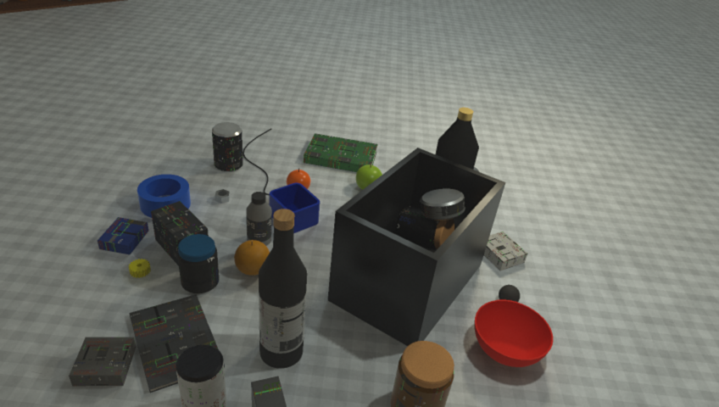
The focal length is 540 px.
Query: Please verify whether the lens is less than 3000 mm from the bin at pixel 295,201. Answer yes or no.
Result: Yes.
Query: Could you estimate how far the book at pixel 169,337 is from the camera? (in millimeters) Number only.
Result: 945
Query: the depth at the box at pixel 123,236? (in millimeters) Number only.
Result: 1125
